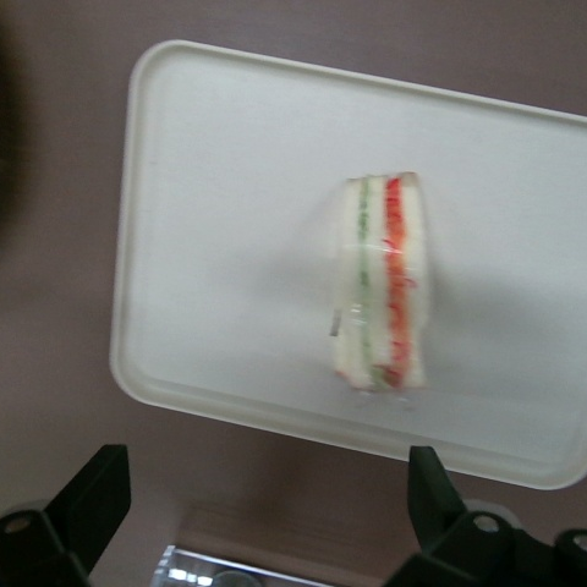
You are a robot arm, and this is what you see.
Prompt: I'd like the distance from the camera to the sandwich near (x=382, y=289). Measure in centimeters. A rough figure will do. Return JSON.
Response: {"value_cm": 30}

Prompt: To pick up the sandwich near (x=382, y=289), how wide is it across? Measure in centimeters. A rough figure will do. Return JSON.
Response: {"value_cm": 6}

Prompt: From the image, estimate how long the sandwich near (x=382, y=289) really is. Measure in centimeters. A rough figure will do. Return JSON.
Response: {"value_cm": 14}

